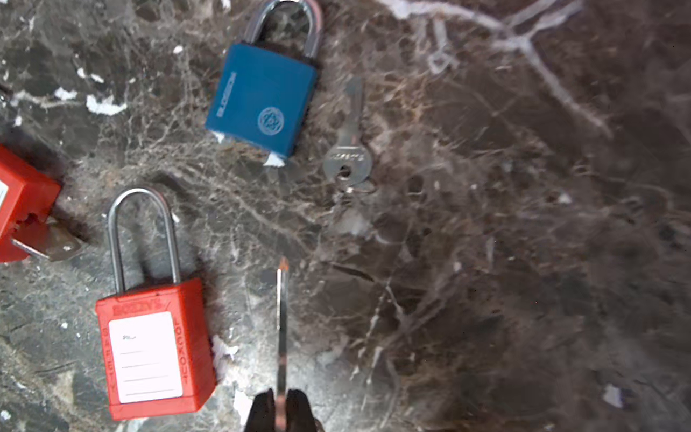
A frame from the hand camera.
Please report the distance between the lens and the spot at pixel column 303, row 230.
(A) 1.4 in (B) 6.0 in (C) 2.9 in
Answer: B
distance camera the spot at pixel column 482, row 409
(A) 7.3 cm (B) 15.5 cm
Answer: B
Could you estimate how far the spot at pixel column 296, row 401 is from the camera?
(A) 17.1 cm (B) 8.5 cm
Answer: B
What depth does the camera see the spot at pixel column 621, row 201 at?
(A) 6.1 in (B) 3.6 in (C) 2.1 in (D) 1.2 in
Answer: A
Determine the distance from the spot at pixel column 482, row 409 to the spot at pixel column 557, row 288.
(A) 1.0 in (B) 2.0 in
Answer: B
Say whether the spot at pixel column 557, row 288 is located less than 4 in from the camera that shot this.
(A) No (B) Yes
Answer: A
